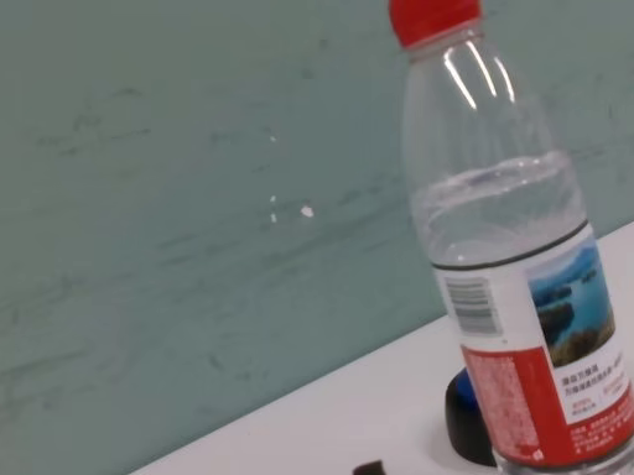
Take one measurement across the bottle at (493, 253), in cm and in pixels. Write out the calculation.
True size: about 6.0 cm
Endpoints: (435, 271), (588, 225)
Size in pixels = sqrt((588 - 435)^2 + (271 - 225)^2) = 160 px
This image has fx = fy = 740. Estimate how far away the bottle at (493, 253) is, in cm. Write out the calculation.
Distance from the camera = focal length * true size / size in pixels = 740 * 6.0 / 160 = 27.8 cm
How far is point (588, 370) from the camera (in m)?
0.289
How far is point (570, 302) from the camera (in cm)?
28.1
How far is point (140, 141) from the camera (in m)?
0.501
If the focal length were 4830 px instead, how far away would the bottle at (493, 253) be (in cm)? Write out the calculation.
Distance from the camera = focal length * true size / size in pixels = 4830 * 6.0 / 160 = 181.1 cm
